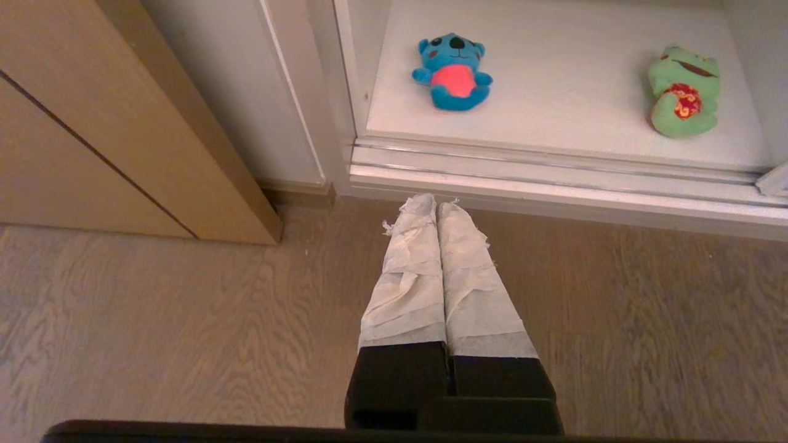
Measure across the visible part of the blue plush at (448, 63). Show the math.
True span ≈ 15.4 cm
Edges: (442, 35), (459, 110)
Span in pixels = √((459 - 442)² + (110 - 35)²) = 77 px
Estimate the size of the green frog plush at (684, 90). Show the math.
True span ≈ 17.5 cm
Edges: (682, 48), (687, 136)
Span in pixels = √((687 - 682)² + (136 - 48)²) = 88 px
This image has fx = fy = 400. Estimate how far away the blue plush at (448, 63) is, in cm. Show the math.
Distance from the camera = focal length · true span / span in pixels = 400 · 15.4 / 77 = 80.0 cm
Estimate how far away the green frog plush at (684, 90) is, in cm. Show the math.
Distance from the camera = focal length · true span / span in pixels = 400 · 17.5 / 88 = 79.5 cm
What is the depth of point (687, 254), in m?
0.765
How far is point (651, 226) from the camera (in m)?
0.788
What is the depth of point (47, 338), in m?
0.718
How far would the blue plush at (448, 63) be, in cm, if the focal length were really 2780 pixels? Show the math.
Distance from the camera = focal length · true span / span in pixels = 2780 · 15.4 / 77 = 556.0 cm
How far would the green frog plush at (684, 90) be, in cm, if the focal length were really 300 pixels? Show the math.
Distance from the camera = focal length · true span / span in pixels = 300 · 17.5 / 88 = 59.7 cm
